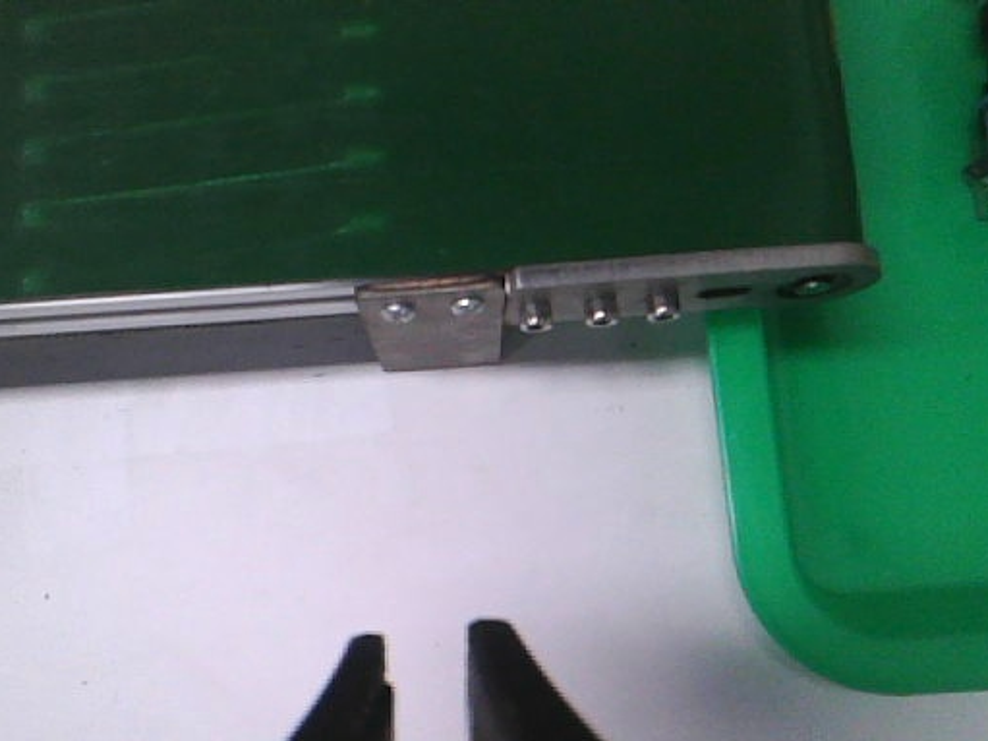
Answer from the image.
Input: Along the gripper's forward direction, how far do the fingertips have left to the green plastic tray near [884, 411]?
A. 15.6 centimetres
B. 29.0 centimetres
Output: A
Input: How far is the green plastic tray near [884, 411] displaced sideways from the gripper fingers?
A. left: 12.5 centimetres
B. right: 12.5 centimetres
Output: B
